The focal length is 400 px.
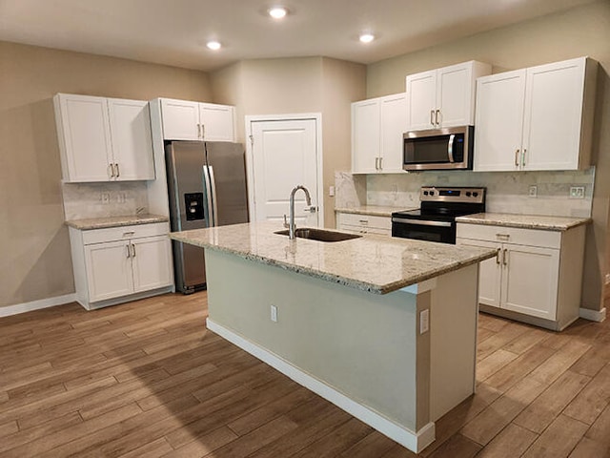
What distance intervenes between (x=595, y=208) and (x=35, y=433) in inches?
172

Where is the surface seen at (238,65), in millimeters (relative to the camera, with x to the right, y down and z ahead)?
(-796, -1964, 4793)

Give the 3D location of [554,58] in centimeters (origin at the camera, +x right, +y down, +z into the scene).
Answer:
(222, -151, 355)

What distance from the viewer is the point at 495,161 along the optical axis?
374cm

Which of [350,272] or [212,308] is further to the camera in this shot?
[212,308]

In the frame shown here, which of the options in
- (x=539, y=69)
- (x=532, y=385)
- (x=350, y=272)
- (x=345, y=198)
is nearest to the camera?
(x=350, y=272)

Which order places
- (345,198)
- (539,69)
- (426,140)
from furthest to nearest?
1. (345,198)
2. (426,140)
3. (539,69)

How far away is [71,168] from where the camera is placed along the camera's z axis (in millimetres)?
4105

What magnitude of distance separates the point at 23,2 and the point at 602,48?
4.59 metres

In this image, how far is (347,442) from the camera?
2041mm

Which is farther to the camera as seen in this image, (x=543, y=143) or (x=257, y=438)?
(x=543, y=143)

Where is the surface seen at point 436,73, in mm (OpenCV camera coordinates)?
(1315, -1554, 4004)

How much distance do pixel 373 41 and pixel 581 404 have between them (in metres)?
3.64

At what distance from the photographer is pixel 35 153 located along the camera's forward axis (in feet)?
13.5

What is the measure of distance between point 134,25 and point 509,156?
3.56 meters

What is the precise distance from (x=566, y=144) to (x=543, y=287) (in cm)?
119

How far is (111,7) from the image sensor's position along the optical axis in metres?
3.13

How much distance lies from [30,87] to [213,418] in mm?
3807

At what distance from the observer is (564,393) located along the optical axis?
7.96 feet

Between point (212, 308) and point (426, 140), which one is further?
point (426, 140)

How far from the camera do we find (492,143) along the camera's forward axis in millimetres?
3729

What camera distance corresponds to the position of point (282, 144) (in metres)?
4.84

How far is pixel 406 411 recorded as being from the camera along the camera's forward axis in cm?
199
